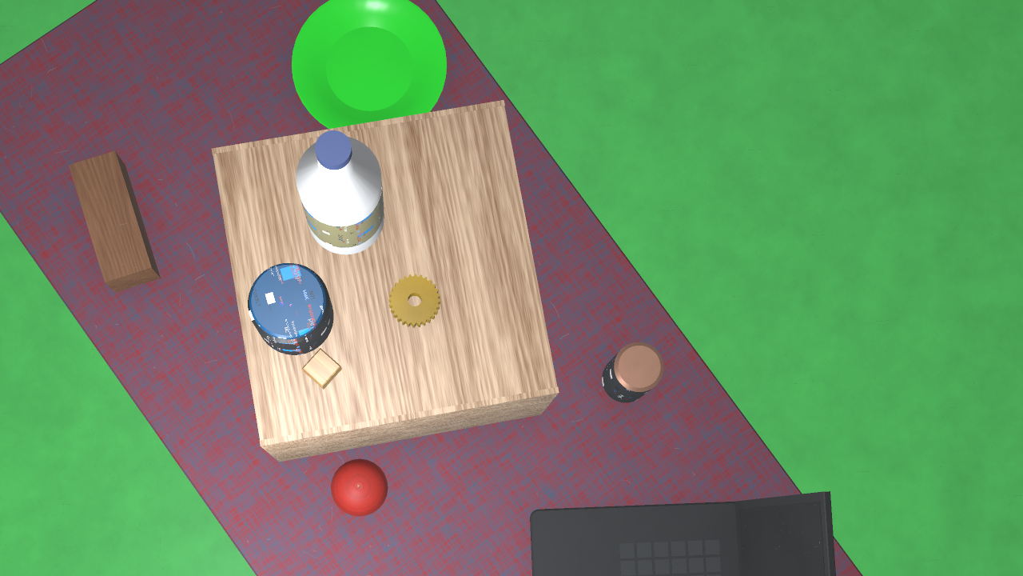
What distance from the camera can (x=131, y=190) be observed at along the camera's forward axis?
2057mm

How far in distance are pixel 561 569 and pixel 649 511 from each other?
0.383 feet

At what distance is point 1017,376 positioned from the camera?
9.296 ft

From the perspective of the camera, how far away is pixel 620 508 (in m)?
2.04

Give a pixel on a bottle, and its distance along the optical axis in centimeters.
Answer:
(341, 193), 160.4 centimeters

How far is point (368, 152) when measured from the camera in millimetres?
1637

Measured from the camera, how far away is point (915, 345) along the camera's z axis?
2.83m

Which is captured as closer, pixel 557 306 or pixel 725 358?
pixel 557 306

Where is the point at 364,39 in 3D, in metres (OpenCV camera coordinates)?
(-0.168, -0.285, 2.116)

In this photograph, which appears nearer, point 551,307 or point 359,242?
point 359,242

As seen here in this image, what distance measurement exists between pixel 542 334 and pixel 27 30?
1.35m

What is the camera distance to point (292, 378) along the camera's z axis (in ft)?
5.90

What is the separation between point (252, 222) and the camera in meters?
1.82

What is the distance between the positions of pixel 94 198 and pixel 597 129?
3.437 feet

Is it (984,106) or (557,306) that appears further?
(984,106)

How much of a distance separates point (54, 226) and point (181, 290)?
16.0 cm

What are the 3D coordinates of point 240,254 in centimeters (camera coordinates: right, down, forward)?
(-26.7, -3.3, 181.5)

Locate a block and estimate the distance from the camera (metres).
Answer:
(321,368), 1.776 metres

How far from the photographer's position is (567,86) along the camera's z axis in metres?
2.87
